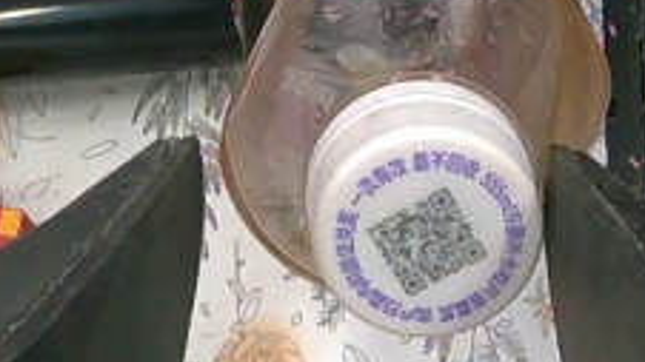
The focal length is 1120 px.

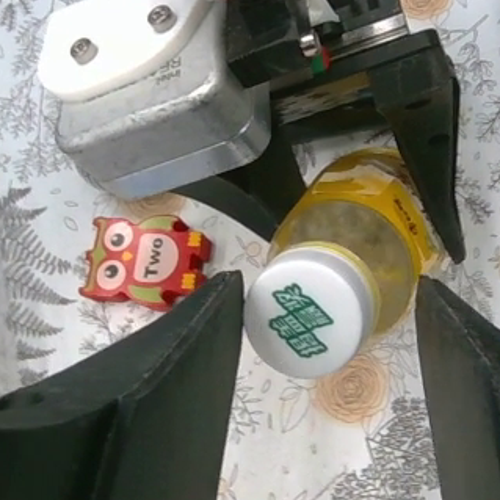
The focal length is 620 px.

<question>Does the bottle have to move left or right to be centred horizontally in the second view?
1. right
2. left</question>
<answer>2. left</answer>
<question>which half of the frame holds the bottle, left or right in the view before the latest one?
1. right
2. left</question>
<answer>1. right</answer>
